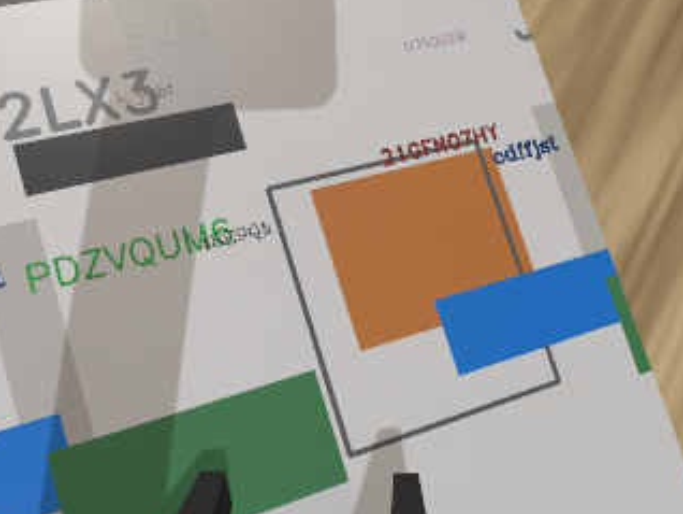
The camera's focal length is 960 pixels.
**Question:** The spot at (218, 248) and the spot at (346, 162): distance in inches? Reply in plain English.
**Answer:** About 1.0 in, straight-line.

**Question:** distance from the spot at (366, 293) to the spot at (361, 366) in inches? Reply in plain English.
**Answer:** Somewhere around 0.5 in.

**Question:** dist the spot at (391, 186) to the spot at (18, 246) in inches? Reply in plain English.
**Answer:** About 2.3 in.

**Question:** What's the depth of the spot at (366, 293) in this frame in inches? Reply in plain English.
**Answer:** Roughly 6.2 in from the viewpoint.

